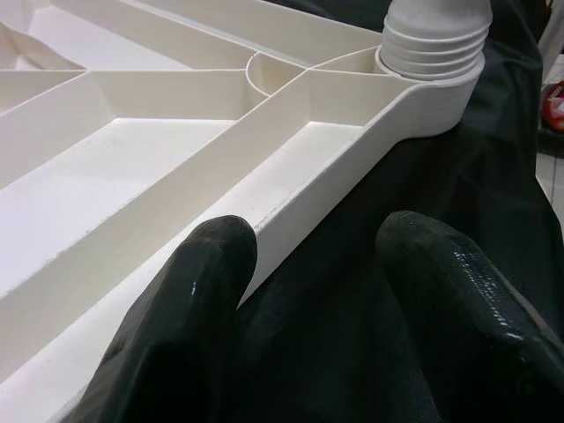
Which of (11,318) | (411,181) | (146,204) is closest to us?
(11,318)

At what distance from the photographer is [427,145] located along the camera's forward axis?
0.663ft

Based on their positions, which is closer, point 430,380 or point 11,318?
point 430,380

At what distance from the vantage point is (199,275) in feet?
0.22

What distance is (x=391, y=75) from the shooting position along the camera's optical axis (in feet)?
0.62

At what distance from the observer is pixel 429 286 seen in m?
0.07

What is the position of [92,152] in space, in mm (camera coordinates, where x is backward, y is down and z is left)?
(-206, -35, 113)

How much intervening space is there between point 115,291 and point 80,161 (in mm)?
95

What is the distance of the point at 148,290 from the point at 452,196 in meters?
0.16

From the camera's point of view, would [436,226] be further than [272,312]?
No

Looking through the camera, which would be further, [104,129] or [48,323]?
[104,129]

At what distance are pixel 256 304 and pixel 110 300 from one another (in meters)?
0.06

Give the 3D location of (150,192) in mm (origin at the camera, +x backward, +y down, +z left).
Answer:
(-147, -8, 56)

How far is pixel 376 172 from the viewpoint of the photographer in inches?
7.41

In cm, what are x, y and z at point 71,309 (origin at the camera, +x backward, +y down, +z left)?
(-13.5, 3.8, 8.2)

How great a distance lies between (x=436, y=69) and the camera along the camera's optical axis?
0.18 metres

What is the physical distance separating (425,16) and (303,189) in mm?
108

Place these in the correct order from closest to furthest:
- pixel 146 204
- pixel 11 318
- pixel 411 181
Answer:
pixel 11 318 → pixel 146 204 → pixel 411 181

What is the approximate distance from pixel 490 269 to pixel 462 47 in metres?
0.15

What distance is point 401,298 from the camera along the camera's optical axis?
3.50 inches

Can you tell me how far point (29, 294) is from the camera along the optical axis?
0.399 feet

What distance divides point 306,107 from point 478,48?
9.3 cm

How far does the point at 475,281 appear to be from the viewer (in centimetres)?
6.3
